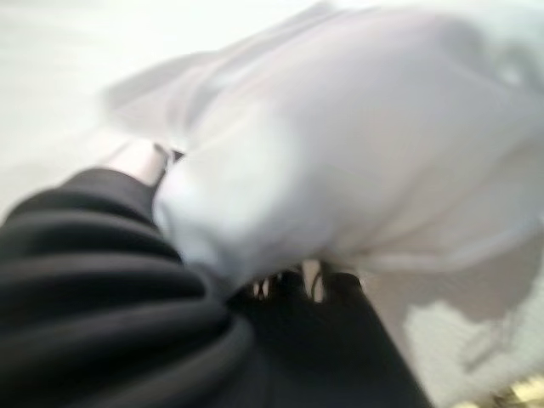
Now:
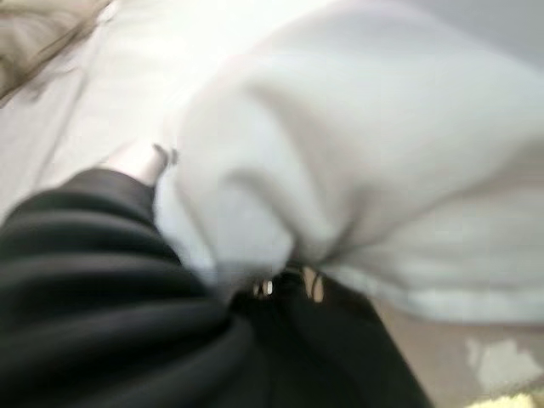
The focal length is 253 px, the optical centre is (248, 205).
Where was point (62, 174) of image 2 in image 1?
out of view
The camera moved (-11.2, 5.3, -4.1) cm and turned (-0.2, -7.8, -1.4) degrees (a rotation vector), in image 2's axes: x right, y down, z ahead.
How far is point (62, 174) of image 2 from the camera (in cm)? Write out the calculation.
In image 1: out of view, so can't triangulate
Depth by eye ~ 39.6 cm
